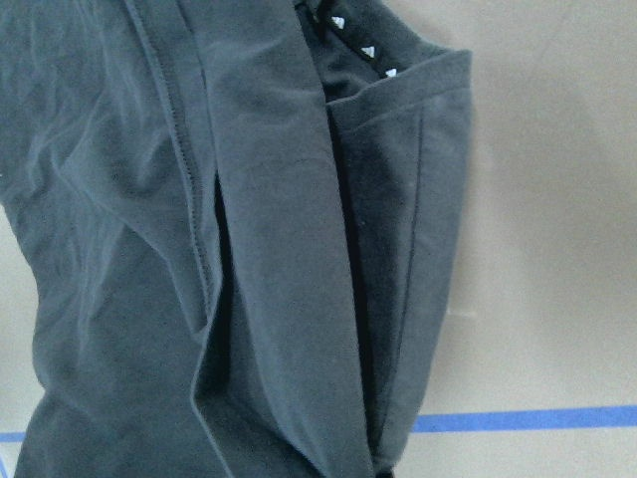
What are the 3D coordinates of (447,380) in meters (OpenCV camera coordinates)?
(0.069, 0.077, 0.247)

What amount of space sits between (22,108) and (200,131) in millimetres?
216

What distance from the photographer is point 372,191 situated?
196 mm

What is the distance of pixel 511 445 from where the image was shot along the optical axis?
0.791ft

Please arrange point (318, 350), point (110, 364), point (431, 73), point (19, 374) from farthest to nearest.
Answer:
point (19, 374), point (110, 364), point (431, 73), point (318, 350)

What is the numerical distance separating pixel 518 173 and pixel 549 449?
0.464 ft

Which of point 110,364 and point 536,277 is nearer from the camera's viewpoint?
point 536,277

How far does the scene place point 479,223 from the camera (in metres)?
0.222

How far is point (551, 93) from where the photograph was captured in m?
0.200

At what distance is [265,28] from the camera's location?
0.203m

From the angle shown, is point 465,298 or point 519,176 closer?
point 519,176

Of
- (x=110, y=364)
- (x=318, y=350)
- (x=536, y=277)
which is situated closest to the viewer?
(x=318, y=350)

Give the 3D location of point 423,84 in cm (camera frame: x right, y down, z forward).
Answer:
(4.3, -6.4, 19.2)

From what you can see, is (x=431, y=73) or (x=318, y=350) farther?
(x=431, y=73)

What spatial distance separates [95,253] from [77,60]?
0.134m

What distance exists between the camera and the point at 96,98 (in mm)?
312

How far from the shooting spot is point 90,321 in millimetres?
281

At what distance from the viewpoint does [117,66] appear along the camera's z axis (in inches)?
11.15

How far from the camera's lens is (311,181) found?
0.175 m

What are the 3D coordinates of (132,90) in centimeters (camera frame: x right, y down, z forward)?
(-11.2, -8.8, 27.6)

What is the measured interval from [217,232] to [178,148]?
0.168 feet

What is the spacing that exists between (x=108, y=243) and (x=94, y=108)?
0.098 meters

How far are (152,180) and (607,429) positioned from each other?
0.268m
